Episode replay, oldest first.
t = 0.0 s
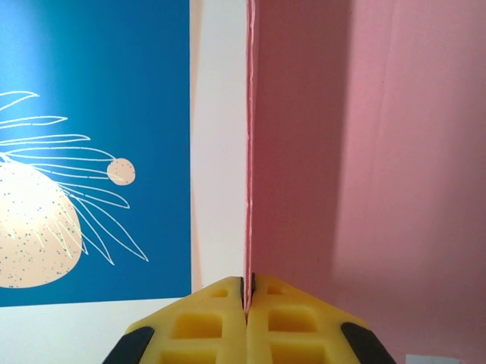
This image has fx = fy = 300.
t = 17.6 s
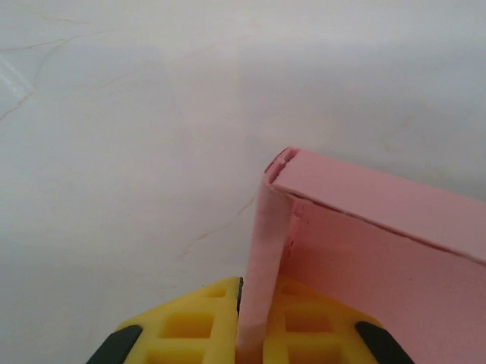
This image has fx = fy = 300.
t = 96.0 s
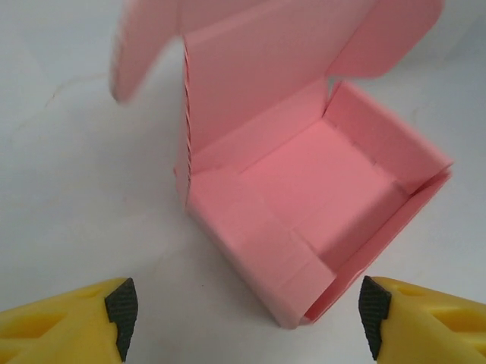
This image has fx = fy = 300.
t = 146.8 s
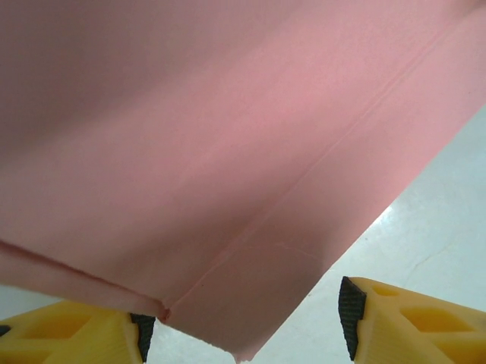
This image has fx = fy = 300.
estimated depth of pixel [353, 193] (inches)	3.5
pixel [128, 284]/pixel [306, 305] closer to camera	pixel [128, 284]
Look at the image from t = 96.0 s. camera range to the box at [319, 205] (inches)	8.8
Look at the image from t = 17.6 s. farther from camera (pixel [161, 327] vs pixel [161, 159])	pixel [161, 159]
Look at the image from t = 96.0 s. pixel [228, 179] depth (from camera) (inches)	7.5
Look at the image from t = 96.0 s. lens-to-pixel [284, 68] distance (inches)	6.8
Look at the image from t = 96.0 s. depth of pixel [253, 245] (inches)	6.5
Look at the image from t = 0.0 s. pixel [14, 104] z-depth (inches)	13.9
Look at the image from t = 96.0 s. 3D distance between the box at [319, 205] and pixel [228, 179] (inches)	3.0
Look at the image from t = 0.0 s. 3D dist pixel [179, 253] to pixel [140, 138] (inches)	6.7
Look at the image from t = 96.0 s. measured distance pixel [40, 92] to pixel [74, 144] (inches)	2.6
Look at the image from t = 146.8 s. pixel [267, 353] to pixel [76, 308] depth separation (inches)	2.0
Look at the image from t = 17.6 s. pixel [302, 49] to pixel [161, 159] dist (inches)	5.8
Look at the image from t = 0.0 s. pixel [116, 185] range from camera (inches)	15.4
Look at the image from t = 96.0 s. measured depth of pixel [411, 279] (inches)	7.9
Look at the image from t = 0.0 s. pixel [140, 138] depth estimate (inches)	15.0
